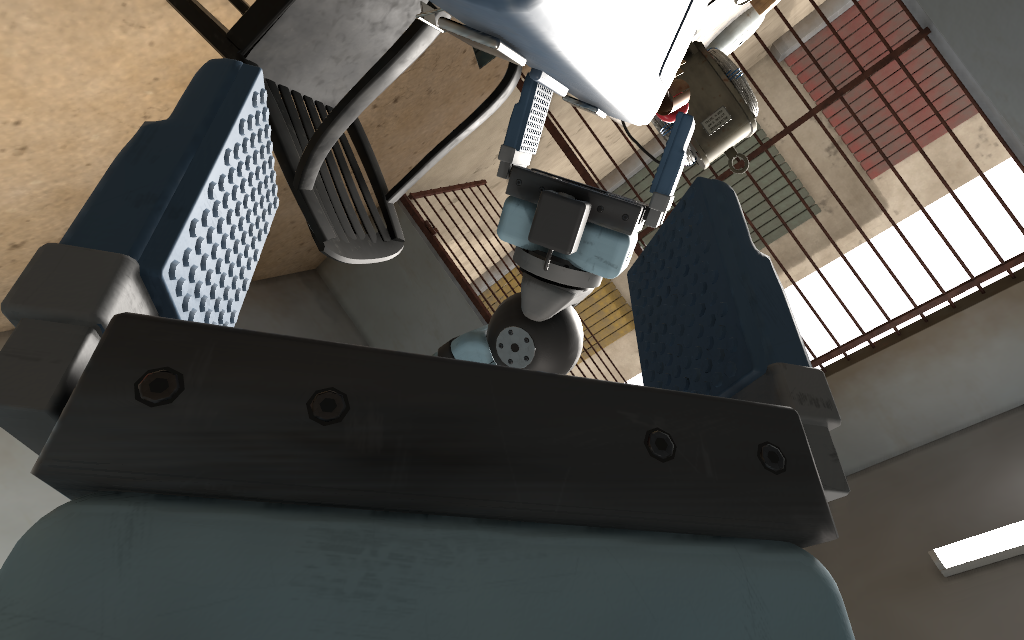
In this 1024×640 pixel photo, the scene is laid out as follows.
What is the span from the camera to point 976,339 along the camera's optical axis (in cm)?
234.3

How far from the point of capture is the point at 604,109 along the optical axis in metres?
0.464

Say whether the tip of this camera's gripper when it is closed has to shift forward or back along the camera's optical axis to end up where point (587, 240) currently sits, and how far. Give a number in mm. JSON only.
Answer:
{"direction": "forward", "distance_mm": 234}

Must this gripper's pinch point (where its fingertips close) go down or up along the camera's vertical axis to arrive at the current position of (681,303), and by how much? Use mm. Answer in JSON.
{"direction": "down", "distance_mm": 28}

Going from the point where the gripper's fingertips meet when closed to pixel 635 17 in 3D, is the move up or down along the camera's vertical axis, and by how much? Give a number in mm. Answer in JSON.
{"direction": "up", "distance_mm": 139}

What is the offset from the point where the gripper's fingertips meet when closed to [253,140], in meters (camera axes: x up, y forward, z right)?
(0.003, -0.026, -0.042)

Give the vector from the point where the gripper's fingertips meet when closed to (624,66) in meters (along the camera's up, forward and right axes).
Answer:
(0.125, 0.197, 0.077)

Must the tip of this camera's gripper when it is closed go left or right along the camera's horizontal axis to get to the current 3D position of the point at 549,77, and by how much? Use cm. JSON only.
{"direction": "right", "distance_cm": 3.2}

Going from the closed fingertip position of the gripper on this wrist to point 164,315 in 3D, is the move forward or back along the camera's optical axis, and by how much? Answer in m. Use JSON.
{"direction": "back", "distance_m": 0.047}

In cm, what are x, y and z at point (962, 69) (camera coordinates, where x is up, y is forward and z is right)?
(103.9, 217.7, 186.9)

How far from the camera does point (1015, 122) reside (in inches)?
83.90

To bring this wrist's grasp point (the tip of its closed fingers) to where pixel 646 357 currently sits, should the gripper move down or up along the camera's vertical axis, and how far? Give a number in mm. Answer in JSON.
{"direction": "down", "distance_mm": 41}

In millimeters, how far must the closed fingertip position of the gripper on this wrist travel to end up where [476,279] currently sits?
9105

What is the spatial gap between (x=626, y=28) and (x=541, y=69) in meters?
0.056

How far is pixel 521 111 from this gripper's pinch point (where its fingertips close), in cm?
26.2

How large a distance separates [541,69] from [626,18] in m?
0.060

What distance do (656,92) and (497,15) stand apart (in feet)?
1.024

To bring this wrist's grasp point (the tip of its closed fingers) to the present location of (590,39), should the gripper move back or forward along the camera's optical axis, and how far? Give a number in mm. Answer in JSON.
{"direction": "forward", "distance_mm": 120}

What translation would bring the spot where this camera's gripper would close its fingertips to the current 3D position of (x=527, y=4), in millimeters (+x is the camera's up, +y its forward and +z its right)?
(78, 55, 13)

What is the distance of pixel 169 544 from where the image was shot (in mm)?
49
